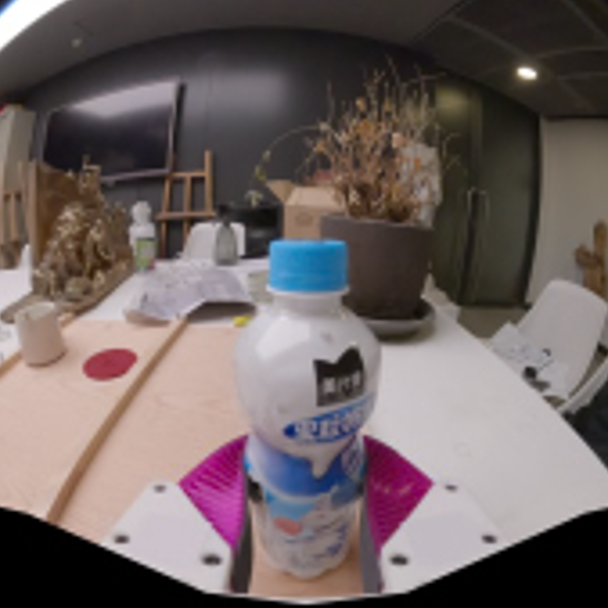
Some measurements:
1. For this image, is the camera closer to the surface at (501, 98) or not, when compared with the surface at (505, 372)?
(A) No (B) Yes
(A) No
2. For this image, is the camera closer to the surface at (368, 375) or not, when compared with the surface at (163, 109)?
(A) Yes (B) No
(A) Yes
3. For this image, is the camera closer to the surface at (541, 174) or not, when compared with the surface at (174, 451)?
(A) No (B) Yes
(A) No
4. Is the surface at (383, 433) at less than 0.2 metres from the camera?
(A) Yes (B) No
(B) No
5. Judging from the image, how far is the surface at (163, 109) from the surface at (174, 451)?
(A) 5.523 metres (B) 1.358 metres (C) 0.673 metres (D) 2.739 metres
(D) 2.739 metres
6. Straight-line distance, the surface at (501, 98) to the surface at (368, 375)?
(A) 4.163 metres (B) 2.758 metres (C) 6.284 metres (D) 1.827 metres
(A) 4.163 metres
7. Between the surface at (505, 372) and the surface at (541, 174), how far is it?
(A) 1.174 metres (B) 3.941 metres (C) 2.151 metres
(B) 3.941 metres
